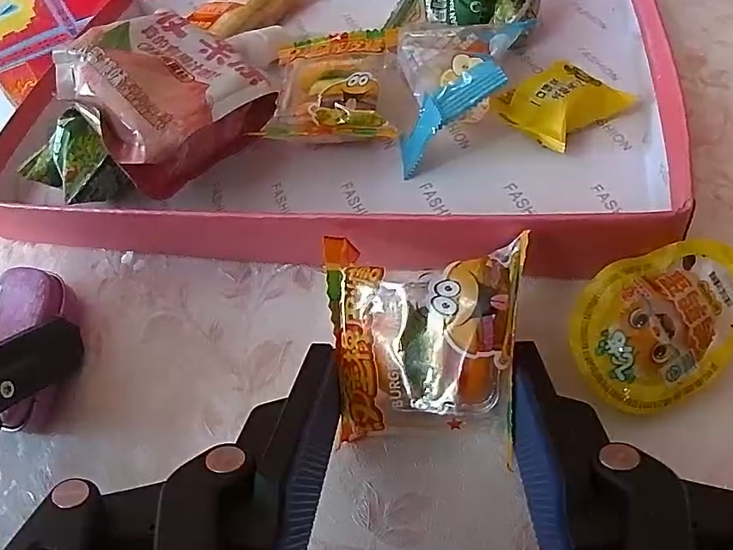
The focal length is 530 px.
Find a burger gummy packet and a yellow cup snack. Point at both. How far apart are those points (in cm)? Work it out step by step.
Burger gummy packet: pixel (421, 342), depth ≈ 10.8 cm
Yellow cup snack: pixel (656, 326), depth ≈ 11.0 cm
Gap in the image plane ≈ 5.3 cm
Depth gap = 11.0 - 10.8 = 0.2 cm
Straight-line distance = √(gap in the image plane² + depth gap²) = √(5.3² + 0.2²) = 5.3 cm
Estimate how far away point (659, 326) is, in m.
0.110
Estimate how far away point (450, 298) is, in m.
0.108
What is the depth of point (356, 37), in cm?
19.1
